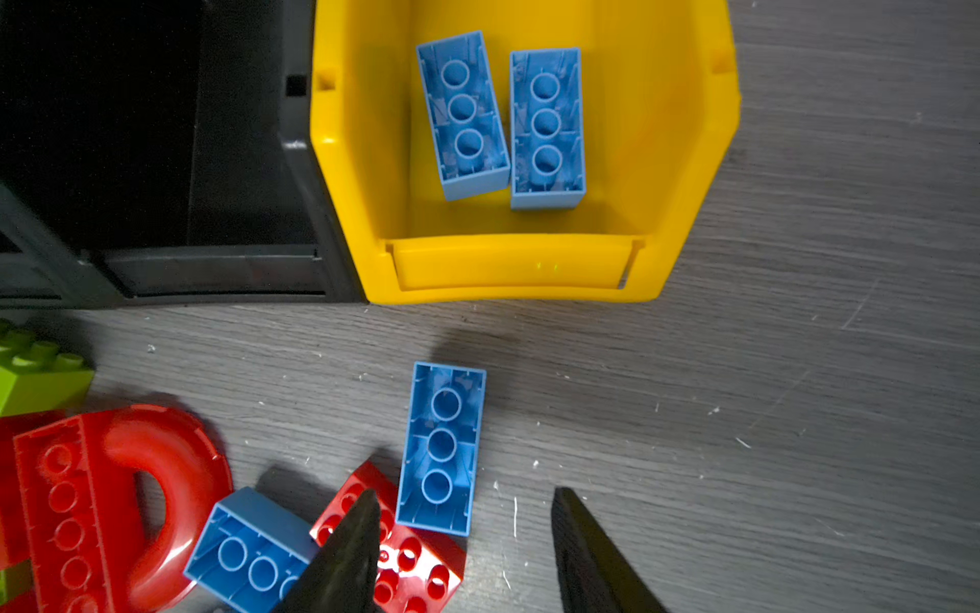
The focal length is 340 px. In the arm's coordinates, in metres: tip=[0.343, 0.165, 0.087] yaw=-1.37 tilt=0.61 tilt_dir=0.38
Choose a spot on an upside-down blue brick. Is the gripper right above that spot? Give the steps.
Upside-down blue brick: pixel (443, 448)
Going straight down, the gripper lands at: (486, 439)
Gap right in the image ≈ -0.017 m
Gap up in the image ≈ 0.000 m
Image right, in the arm's axes = (cos(yaw), sin(yaw)) = (cos(-1.37), sin(-1.37)) = (0.199, -0.980)
Image up, in the arm's axes = (-sin(yaw), cos(yaw)) = (0.980, 0.199)
Move = gap right * image right + gap up * image up = -0.017 * (0.199, -0.980) + 0.000 * (0.980, 0.199) = (-0.003, 0.017) m
New position = tip + move = (0.343, 0.165) + (-0.003, 0.017) = (0.340, 0.182) m
Distance to move = sqrt((-0.003)^2 + 0.017^2) = 0.017 m
Lined up (within 0.02 m)? 0.017 < 0.02, so yes
